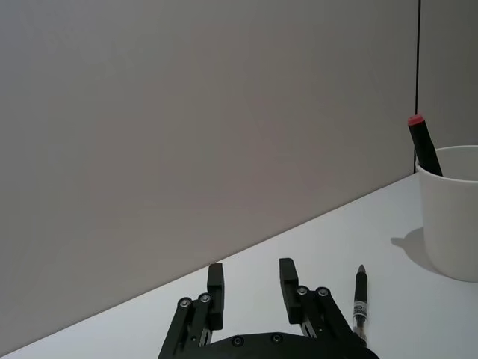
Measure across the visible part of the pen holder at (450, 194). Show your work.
True size ≈ 12.8 cm
Edges: (447, 147), (447, 274)
Apparent size = 274 − 147 = 127 px
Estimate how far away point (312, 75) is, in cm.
36.5
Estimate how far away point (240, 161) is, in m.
0.355
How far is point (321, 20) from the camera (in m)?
0.349
